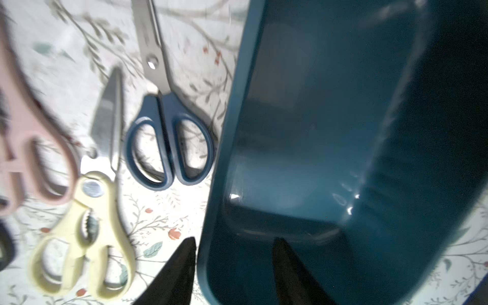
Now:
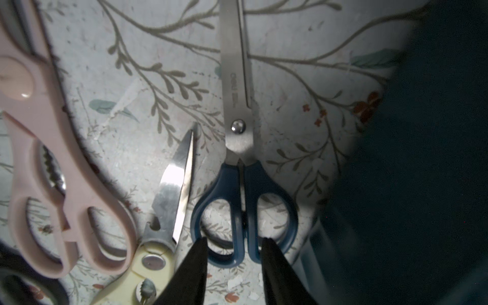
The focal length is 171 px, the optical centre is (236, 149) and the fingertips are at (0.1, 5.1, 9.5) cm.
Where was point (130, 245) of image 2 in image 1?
[71, 173]
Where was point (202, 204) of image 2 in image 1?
[132, 130]
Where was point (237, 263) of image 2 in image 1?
[169, 186]
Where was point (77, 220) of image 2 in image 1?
[22, 150]
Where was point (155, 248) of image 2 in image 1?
[94, 174]
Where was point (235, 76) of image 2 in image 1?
[144, 20]
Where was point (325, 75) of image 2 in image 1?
[214, 25]
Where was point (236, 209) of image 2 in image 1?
[159, 133]
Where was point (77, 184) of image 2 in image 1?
[21, 115]
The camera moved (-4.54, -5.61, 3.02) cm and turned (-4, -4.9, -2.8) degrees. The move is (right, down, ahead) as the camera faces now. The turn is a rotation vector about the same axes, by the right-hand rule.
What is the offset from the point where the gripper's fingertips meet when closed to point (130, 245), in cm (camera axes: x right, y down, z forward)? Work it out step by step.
Same point in image 1: (71, 173)
Lens distortion: small
Without the rotation = (71, 173) rotated by (4, 4.9, 2.8) degrees = (97, 153)
Parallax in y = 153 − 245 = -92 px
Pixels from centre = 153 − 149 = 4 px
Depth = (focal length × move down − pixels from centre × move ahead) / parallax = (171 × (-5.61) − 4 × 3.02) / (-92) = (-959.31 − 12.08) / (-92) = -971.39 / (-92) = 10.6 cm
Right of the camera ≈ -6.6 cm
Down from the camera ≈ 5.5 cm
Offset = (right, down, depth) − fingertips = (-6.6, 5.5, 10.6) − (0.1, 5.1, 9.5) = (-6.7, 0.4, 1.1) cm
Between the fingers? no
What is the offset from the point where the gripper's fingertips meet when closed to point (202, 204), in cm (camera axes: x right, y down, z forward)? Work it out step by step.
Same point in image 1: (132, 130)
Lens distortion: small
Without the rotation = (132, 130) rotated by (4, 4.9, 2.8) degrees = (151, 114)
Parallax in y = 114 − 204 = -90 px
Pixels from centre = 114 − 149 = -35 px
Depth = (focal length × move down − pixels from centre × move ahead) / parallax = (171 × (-5.61) − (-35) × 3.02) / (-90) = (-959.31 − (-105.7)) / (-90) = -853.61 / (-90) = 9.5 cm
Right of the camera ≈ -1.9 cm
Down from the camera ≈ 2.8 cm
Offset = (right, down, depth) − fingertips = (-1.9, 2.8, 9.5) − (0.1, 5.1, 9.5) = (-2.0, -2.3, 0.0) cm
Between the fingers? no
